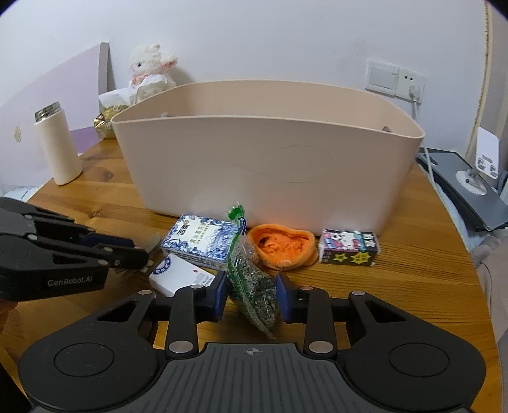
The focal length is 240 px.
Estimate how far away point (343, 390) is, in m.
0.040
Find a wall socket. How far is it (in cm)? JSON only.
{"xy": [395, 78], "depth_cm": 44.8}
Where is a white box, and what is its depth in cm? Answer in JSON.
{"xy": [177, 276], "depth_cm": 18.0}
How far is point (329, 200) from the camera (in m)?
0.182
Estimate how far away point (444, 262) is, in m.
0.192
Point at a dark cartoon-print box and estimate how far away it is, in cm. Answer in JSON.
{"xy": [349, 247], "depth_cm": 18.7}
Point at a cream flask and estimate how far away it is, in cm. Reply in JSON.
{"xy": [59, 147], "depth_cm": 29.9}
